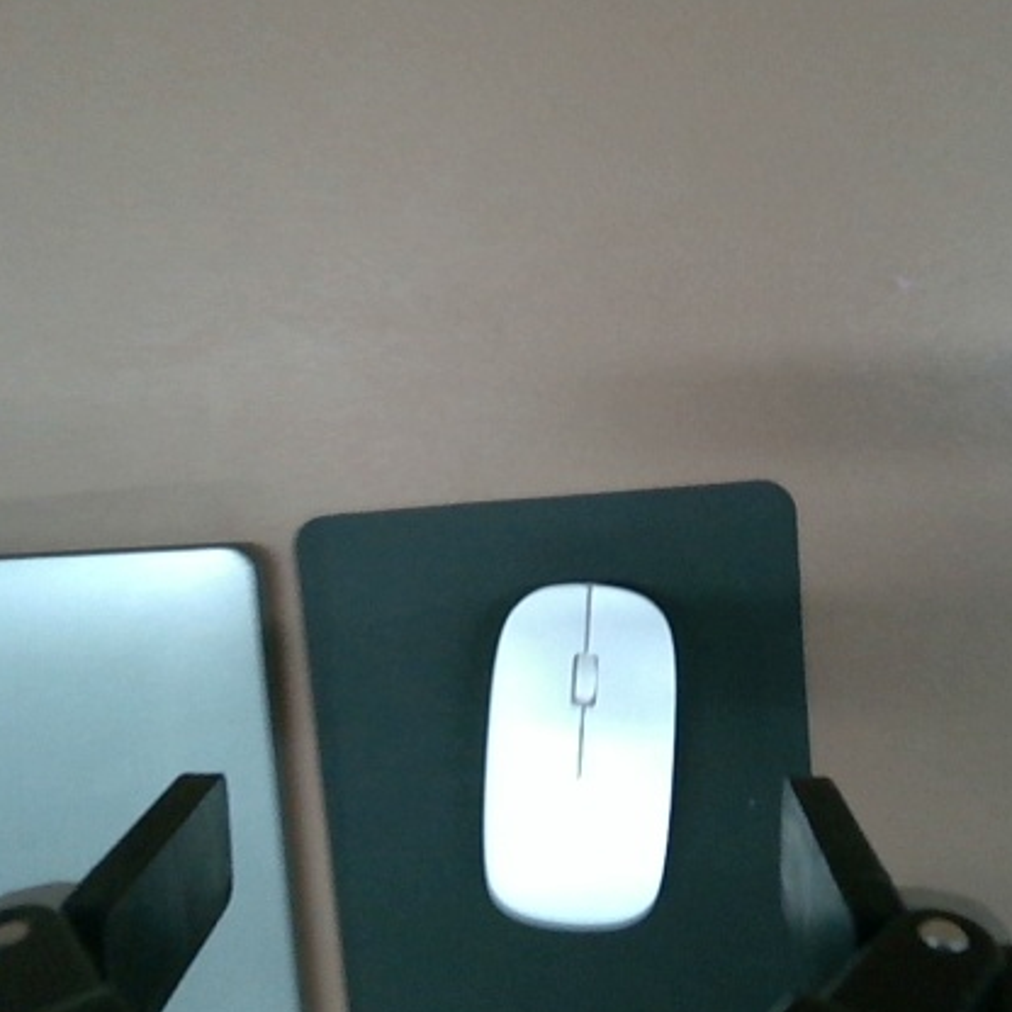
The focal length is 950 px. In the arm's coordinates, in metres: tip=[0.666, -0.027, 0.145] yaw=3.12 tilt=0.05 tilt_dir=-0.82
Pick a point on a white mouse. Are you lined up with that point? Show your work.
White mouse: pixel (582, 726)
Where the gripper would land: (547, 647)
Error right in the picture ~ 0.011 m
Error up in the picture ~ -0.024 m
Picture right, in the arm's axes = (cos(yaw), sin(yaw)) = (cos(3.12), sin(3.12)) = (-1.000, 0.022)
Picture up, in the arm's axes = (-sin(yaw), cos(yaw)) = (-0.022, -1.000)
Move = error right * picture right + error up * picture up = 0.011 * (-1.000, 0.022) + (-0.024) * (-0.022, -1.000) = (-0.010, 0.024) m
New position = tip + move = (0.666, -0.027) + (-0.010, 0.024) = (0.656, -0.003) m
Length of the move = sqrt((-0.010)**2 + 0.024**2) = 0.026 m
Lined up (within 0.02 m)? 0.026 >= 0.02, so no
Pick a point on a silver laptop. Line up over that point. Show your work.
Silver laptop: pixel (20, 726)
Where the gripper would land: (547, 647)
Error right in the picture ~ -0.174 m
Error up in the picture ~ -0.026 m
Picture right, in the arm's axes = (cos(yaw), sin(yaw)) = (cos(3.12), sin(3.12)) = (-1.000, 0.022)
Picture up, in the arm's axes = (-sin(yaw), cos(yaw)) = (-0.022, -1.000)
Move = error right * picture right + error up * picture up = -0.174 * (-1.000, 0.022) + (-0.026) * (-0.022, -1.000) = (0.175, 0.022) m
New position = tip + move = (0.666, -0.027) + (0.175, 0.022) = (0.841, -0.005) m
Length of the move = sqrt(0.175**2 + 0.022**2) = 0.176 m
Lined up before moving (within 0.02 m)? 0.176 >= 0.02, so no
